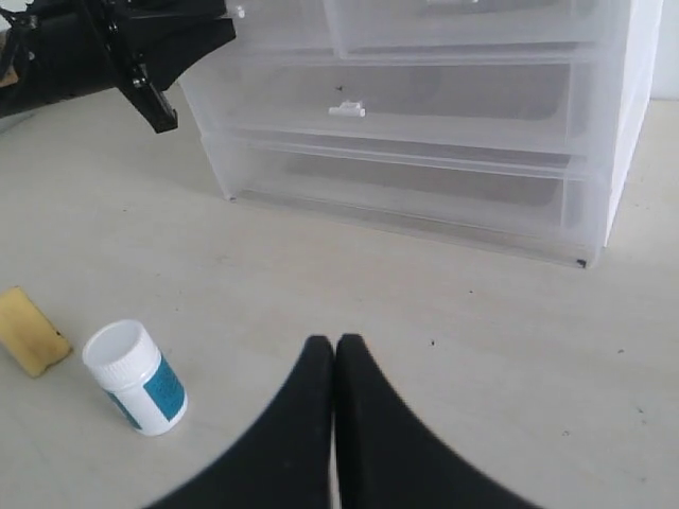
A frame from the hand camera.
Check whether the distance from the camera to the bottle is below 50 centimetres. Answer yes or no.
Yes
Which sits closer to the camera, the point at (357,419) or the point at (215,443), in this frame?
The point at (357,419)
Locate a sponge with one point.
(30,331)
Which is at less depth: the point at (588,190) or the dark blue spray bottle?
Not in frame
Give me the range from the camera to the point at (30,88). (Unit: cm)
33.5 centimetres
